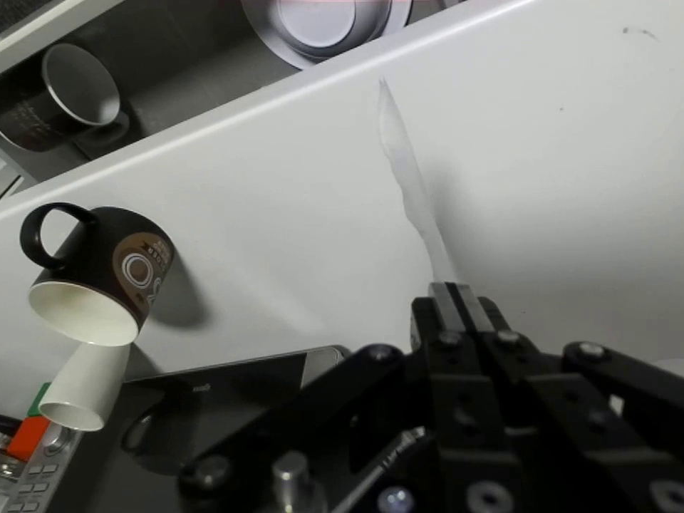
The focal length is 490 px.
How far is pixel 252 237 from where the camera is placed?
1.444 feet

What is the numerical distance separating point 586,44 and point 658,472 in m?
0.28

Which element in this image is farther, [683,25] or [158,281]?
[158,281]

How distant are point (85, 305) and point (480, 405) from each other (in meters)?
0.39

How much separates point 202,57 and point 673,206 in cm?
46.8

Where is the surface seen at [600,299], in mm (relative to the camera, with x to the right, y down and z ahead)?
(239, 40, 446)

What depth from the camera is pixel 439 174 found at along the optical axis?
1.193ft

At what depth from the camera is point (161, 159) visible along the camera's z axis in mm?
389

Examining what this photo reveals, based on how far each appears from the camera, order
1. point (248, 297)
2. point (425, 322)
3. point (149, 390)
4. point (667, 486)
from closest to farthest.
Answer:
1. point (667, 486)
2. point (425, 322)
3. point (248, 297)
4. point (149, 390)

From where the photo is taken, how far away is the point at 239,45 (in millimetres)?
514

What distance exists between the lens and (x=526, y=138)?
33.2 cm

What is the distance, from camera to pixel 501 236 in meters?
0.40

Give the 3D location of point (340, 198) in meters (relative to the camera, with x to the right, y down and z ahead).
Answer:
(-0.001, -0.047, 0.394)

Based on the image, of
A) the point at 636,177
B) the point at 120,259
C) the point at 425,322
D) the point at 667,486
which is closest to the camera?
the point at 667,486

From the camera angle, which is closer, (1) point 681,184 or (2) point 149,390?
(1) point 681,184

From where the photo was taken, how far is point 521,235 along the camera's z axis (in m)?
0.40

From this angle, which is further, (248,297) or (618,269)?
(248,297)

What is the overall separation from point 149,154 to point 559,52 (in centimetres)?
30.2

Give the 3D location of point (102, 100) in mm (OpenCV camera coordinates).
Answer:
(-269, -176, 556)

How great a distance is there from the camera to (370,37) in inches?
18.06

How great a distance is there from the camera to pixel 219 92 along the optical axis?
557mm

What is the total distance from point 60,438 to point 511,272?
1.923 feet

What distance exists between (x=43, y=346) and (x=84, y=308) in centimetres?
30.4
